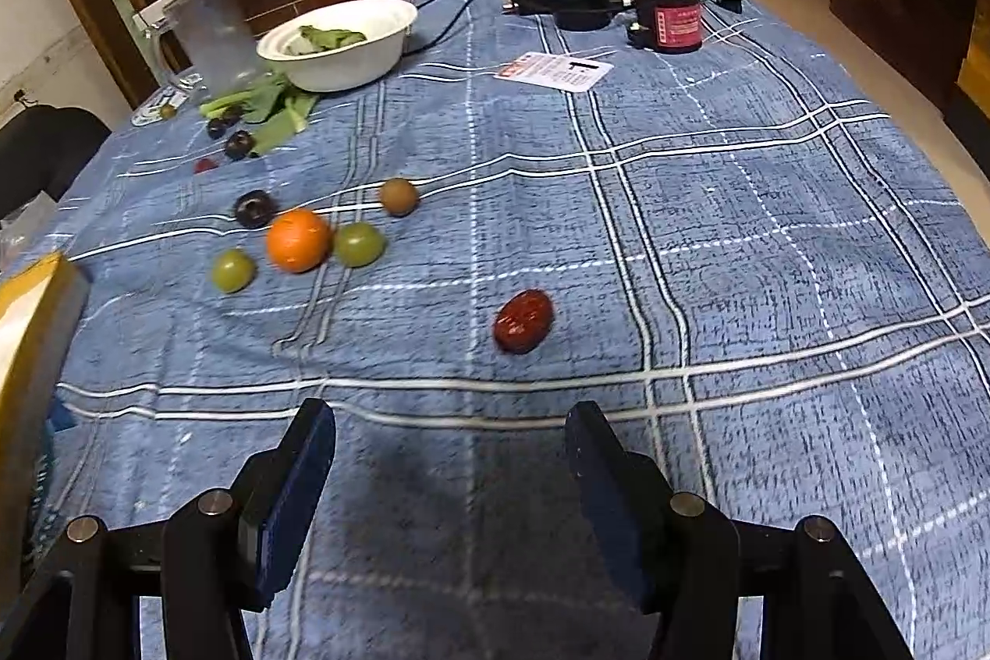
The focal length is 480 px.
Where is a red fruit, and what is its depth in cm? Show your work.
Pixel: (522, 321)
Opposite edges: (498, 347), (548, 297)
Size in the image = √((548 - 498)² + (347 - 297)²) = 71 px
Physical size ≈ 2.9 cm
Distance = focal length · physical size / size in the image = 480 · 2.9 / 71 = 19.6 cm
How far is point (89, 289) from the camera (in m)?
0.32
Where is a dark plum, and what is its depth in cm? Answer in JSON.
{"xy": [254, 207], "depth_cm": 29.8}
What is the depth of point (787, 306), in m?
0.17
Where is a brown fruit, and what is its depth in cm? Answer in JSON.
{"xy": [399, 196], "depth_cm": 26.4}
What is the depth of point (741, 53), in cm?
28.8
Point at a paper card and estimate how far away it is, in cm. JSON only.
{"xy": [555, 69], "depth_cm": 34.6}
